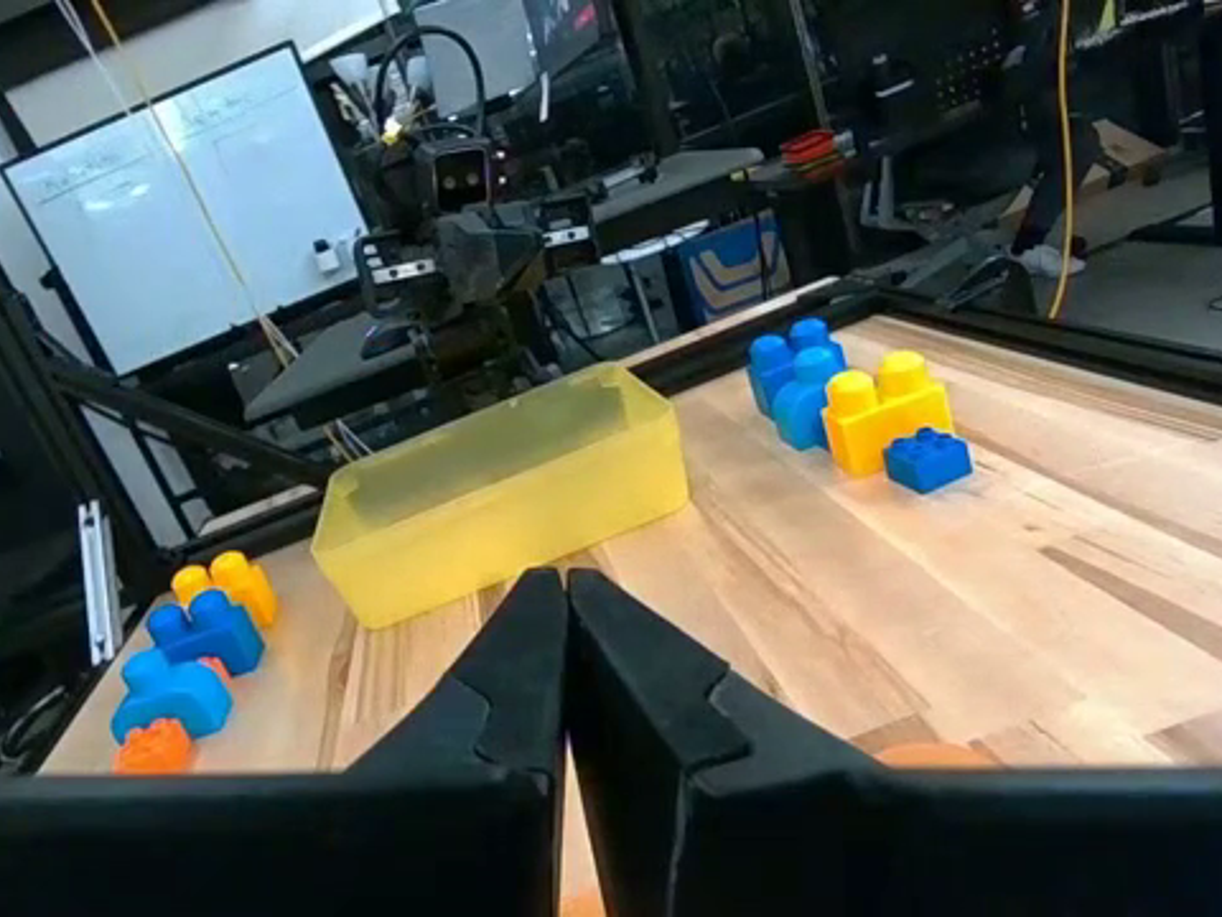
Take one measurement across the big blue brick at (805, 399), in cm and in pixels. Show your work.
Physical size: about 6.8 cm
Opposite edges: (796, 446), (816, 346)
Apparent size = sqrt((816 - 796)^2 + (446 - 346)^2) = 102 px
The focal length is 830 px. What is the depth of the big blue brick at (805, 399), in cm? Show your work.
Depth = focal length * physical size / apparent size = 830 * 6.8 / 102 = 55.3 cm
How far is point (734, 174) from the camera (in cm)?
105.9
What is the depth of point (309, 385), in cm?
125.3
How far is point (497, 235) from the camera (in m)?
0.53
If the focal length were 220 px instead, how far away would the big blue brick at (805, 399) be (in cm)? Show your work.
Depth = focal length * physical size / apparent size = 220 * 6.8 / 102 = 14.7 cm
